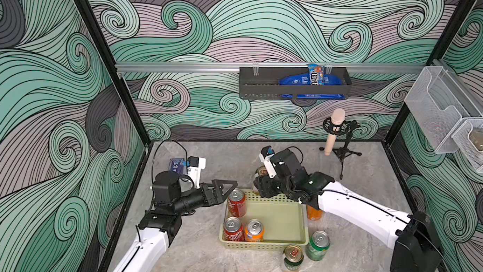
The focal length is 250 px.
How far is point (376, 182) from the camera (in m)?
1.089
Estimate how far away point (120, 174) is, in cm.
105.2
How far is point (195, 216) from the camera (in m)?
0.979
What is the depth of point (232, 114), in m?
1.165
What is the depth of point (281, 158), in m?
0.629
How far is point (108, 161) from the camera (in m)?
0.967
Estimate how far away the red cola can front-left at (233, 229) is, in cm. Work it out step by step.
Actual span ≈ 8.2 cm
Endpoints: (233, 216), (233, 242)
Span in the image = 242 - 216 = 26 px
Depth = focal length × actual span / span in the image = 250 × 8.2 / 26 = 78.8 cm
